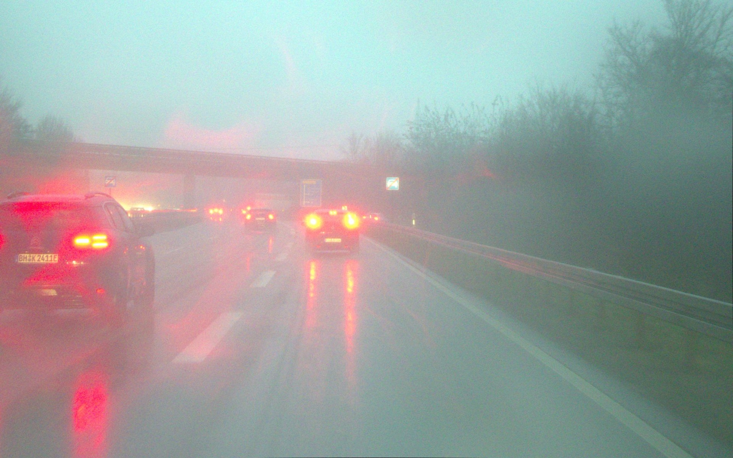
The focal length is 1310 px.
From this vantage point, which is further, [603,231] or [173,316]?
[603,231]

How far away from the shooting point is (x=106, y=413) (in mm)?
14554

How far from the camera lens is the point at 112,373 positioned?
47.8 feet

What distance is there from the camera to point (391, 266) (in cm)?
6393

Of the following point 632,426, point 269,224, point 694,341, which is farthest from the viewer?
point 269,224

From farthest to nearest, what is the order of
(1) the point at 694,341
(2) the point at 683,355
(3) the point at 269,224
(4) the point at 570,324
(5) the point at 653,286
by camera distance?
(3) the point at 269,224
(5) the point at 653,286
(4) the point at 570,324
(1) the point at 694,341
(2) the point at 683,355

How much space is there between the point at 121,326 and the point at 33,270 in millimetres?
1137

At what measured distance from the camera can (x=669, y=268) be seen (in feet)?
127

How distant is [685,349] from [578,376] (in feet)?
6.99

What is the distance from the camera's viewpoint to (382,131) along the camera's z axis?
63717 mm

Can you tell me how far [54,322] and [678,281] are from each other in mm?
26907

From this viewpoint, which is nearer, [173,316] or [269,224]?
[173,316]

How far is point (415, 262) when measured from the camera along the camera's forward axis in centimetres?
6390

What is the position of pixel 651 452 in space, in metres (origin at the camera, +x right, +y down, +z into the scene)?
(1.85, 1.46, 8.43)

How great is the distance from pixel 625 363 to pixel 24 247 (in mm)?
6626

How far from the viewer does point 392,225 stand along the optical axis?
2512 inches

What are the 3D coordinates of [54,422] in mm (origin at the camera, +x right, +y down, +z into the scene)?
(-3436, 2182, 14517)

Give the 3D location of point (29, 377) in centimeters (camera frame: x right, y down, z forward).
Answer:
(-368, 168, 1442)

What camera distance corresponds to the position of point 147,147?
209ft

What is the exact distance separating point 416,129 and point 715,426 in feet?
180

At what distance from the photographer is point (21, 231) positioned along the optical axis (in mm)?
14434

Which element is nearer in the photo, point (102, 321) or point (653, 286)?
point (102, 321)

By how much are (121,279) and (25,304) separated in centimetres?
108
